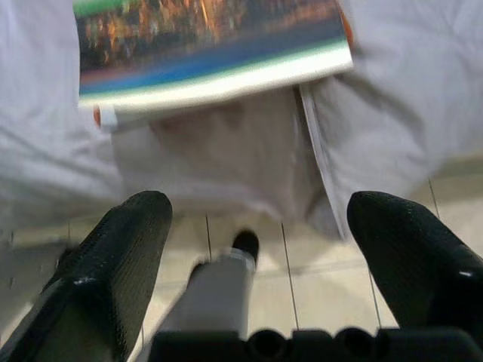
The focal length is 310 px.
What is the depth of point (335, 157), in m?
0.324
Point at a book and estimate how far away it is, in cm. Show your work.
Position in the image: (167, 56)
Edge pixels: (81, 56), (350, 56)
Span in pixels = 350 - 81 = 269 px
Physical span: about 20.2 cm
Depth = focal length * physical span / span in pixels = 310 * 20.2 / 269 = 23.3 cm
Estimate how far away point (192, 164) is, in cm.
36.9
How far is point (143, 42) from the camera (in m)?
0.231
